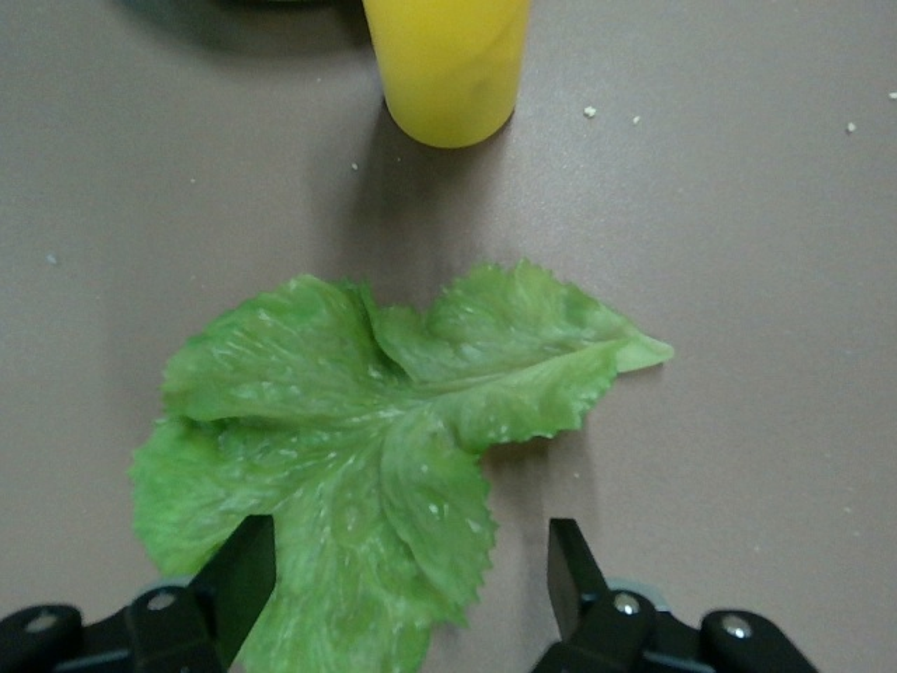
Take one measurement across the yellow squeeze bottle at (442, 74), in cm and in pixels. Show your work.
Actual size ≈ 4.3 cm
Endpoints: (380, 74), (520, 74)
Size in the image = 520 − 380 = 140 px
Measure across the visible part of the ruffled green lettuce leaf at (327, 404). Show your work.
Actual size ≈ 10.3 cm
Endpoints: (218, 319), (494, 536)
Size in the image = √((494 − 218)² + (536 − 319)²) = 351 px
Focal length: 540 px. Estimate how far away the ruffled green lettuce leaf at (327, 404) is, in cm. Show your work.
Depth = focal length × actual size / size in the image = 540 × 10.3 / 351 = 15.8 cm
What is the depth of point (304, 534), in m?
0.162
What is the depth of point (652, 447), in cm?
17.1
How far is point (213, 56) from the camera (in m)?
0.206
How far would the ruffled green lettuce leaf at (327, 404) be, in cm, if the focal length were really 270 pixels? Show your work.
Depth = focal length × actual size / size in the image = 270 × 10.3 / 351 = 7.9 cm
